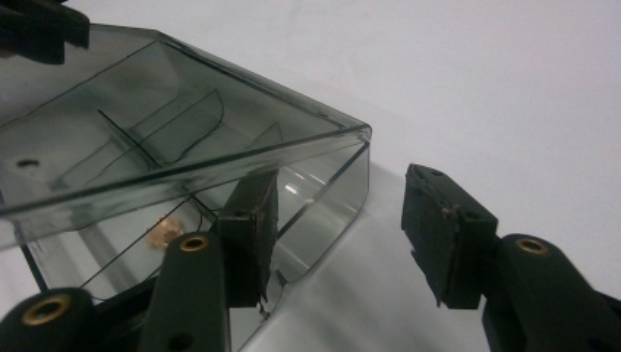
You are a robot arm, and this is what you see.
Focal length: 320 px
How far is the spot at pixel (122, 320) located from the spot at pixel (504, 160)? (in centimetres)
~18.2 centimetres
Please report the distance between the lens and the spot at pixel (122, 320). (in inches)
The spot at pixel (122, 320) sits about 2.4 inches away.
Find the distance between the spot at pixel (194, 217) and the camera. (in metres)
Somewhere near 0.174 metres.
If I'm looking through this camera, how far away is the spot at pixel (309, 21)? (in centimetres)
30.4 centimetres from the camera.
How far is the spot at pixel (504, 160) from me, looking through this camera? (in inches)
It's about 6.7 inches away.
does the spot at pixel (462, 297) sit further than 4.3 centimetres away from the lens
yes
